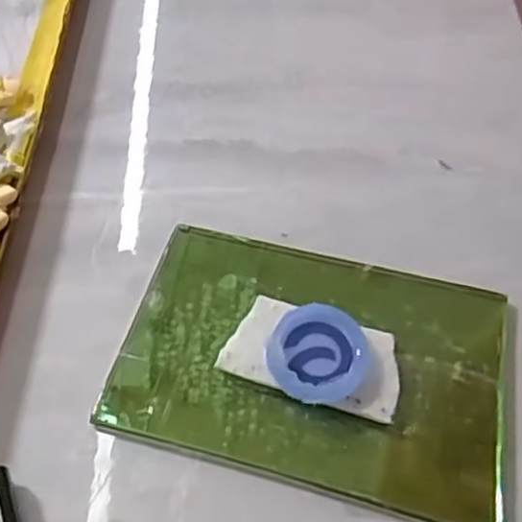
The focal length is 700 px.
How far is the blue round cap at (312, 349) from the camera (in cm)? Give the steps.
Endpoints: (265, 355), (372, 355)
Physical size ≈ 2.9 cm
Size in pixels = 372 - 265 = 107 px
Distance = focal length * physical size / size in pixels = 700 * 2.9 / 107 = 19.0 cm
